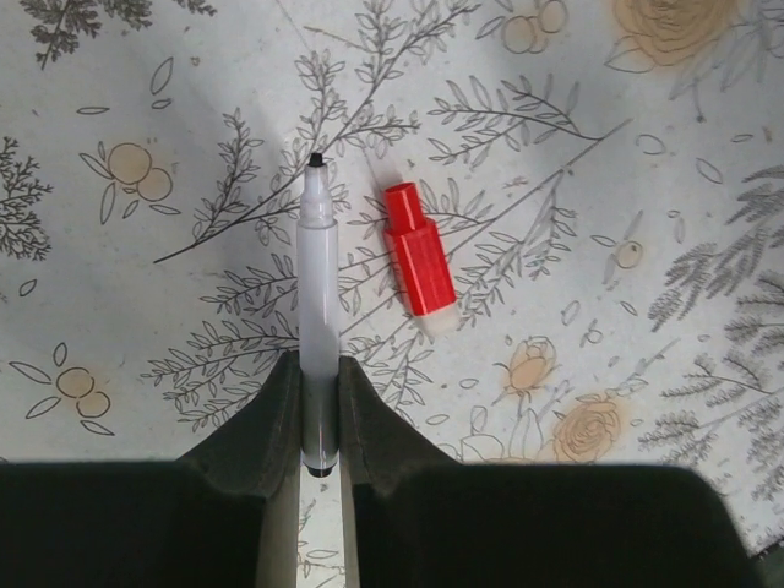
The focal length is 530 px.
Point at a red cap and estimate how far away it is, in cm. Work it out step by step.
Pixel: (414, 238)
Edge pixels: (399, 185), (434, 310)
Apparent size = sqrt((434 - 399)^2 + (310 - 185)^2) = 130 px
Real size ≈ 3.5 cm
Distance = focal length * real size / apparent size = 530 * 3.5 / 130 = 14.3 cm
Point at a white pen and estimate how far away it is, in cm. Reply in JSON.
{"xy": [316, 226], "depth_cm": 10.8}
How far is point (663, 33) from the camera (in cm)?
14.5
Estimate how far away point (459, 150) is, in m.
0.144
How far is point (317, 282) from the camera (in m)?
0.113
